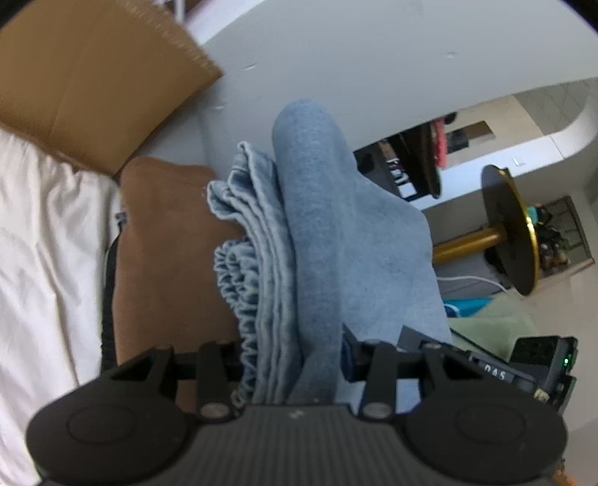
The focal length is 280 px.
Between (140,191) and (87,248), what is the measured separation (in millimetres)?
103

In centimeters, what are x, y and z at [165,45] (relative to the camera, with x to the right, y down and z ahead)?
(-9.9, -16.4, 14.2)

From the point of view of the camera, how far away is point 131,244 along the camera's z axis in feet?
0.52

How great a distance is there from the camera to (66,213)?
20.3 cm

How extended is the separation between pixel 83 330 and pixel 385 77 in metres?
0.40

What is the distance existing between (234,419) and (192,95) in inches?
9.38

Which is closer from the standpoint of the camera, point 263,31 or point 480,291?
point 263,31

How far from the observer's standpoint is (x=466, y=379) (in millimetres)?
69

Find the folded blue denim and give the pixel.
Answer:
(299, 239)

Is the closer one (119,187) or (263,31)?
(263,31)

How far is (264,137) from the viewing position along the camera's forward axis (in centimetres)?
31.1

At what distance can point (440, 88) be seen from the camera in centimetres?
24.5

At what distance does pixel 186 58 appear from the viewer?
0.517ft

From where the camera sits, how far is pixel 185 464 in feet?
0.13

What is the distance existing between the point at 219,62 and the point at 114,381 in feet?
0.89

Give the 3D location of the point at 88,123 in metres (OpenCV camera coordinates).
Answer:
(-0.206, -0.137, 0.190)

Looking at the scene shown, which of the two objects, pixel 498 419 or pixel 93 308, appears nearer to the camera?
pixel 498 419

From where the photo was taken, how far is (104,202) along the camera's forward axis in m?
0.24

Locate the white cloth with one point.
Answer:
(40,232)
